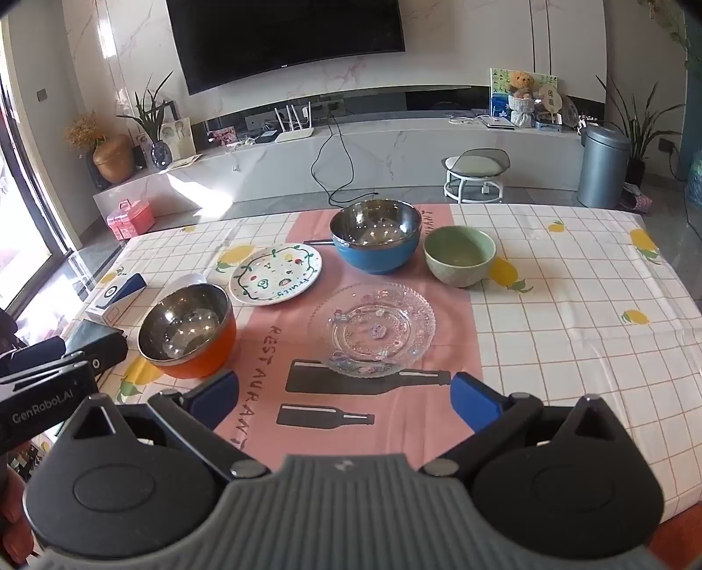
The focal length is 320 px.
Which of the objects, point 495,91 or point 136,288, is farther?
point 495,91

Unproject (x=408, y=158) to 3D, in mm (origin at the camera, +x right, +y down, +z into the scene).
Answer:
(306, -661, 1467)

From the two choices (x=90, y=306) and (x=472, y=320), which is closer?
(x=472, y=320)

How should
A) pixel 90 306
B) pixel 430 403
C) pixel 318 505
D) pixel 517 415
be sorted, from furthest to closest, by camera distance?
pixel 90 306 > pixel 430 403 > pixel 517 415 > pixel 318 505

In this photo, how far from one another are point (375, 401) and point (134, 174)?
2363mm

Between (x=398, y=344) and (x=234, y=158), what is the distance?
5.245 ft

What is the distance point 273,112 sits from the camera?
1596mm

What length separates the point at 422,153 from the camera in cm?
143.8

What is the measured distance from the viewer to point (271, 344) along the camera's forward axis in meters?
0.394

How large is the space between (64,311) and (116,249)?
814 mm

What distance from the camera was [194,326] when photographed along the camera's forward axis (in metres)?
0.381

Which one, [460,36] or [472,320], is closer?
[472,320]

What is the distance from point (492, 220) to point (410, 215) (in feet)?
0.599

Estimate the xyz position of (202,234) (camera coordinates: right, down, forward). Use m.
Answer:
(-0.307, -0.132, 0.656)

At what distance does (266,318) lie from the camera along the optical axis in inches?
16.95

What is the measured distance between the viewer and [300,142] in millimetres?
1494

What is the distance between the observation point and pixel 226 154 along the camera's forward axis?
62.29 inches

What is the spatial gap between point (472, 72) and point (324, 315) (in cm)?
160.9

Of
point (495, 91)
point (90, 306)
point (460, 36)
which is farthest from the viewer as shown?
point (495, 91)

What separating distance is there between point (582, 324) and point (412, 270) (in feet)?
0.819

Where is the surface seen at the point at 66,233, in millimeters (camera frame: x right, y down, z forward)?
(-2121, -474, 1803)

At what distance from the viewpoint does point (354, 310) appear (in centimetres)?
41.4

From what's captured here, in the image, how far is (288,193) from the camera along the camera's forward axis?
5.572ft
